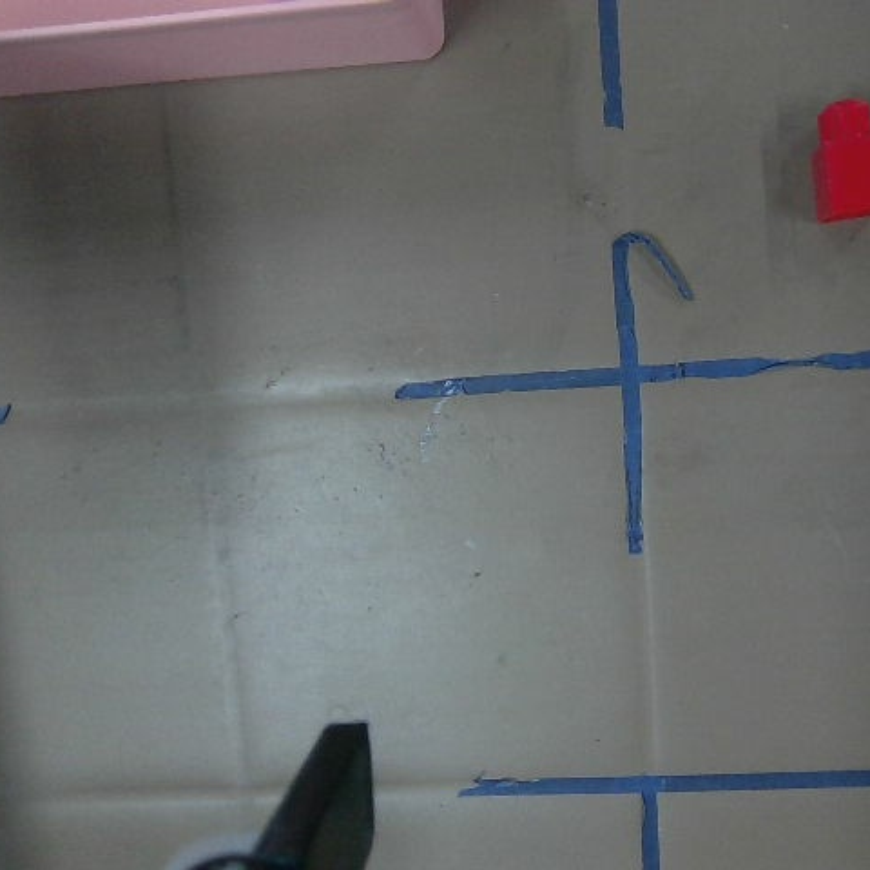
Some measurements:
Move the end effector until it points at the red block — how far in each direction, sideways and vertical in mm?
right by 134 mm, up by 167 mm
